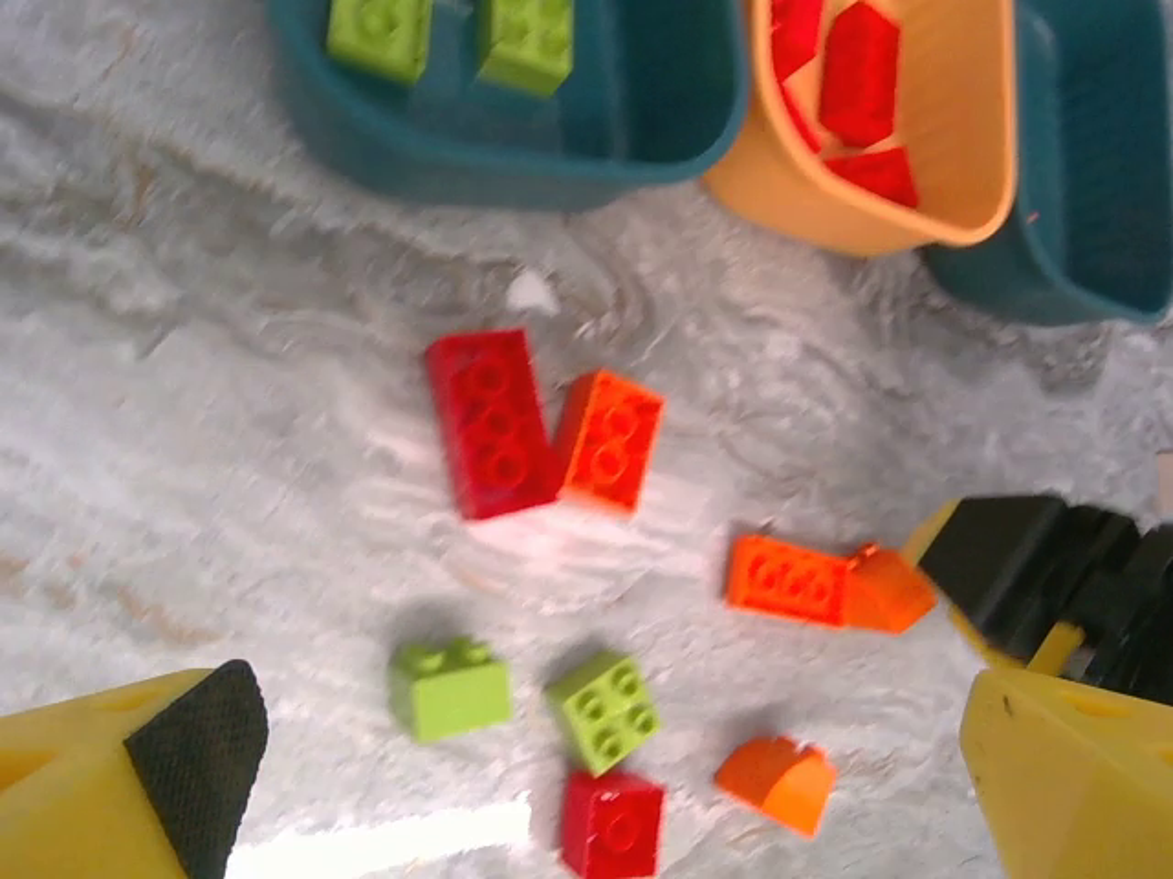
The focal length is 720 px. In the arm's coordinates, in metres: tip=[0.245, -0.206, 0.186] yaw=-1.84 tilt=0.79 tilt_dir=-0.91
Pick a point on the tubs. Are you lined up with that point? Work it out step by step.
Tubs: at (550, 163)
Going straight down, the gripper lands at: (340, 615)
Gap right in the picture ≈ 0.039 m
Gap up in the picture ≈ 0.135 m
Picture right, in the arm's axes = (cos(yaw), sin(yaw)) = (cos(-1.84), sin(-1.84)) = (-0.266, -0.964)
Picture up, in the arm's axes = (-sin(yaw), cos(yaw)) = (0.964, -0.266)
Move = gap right × picture right + gap up × picture up = 0.039 × (-0.266, -0.964) + 0.135 × (0.964, -0.266) = (0.120, -0.074) m
New position = tip + move = (0.245, -0.206) + (0.120, -0.074) = (0.365, -0.280) m
Length of the move = √(0.120² + (-0.074)²) = 0.141 m
Lined up (within 0.02 m)? 0.141 ≥ 0.02, so no
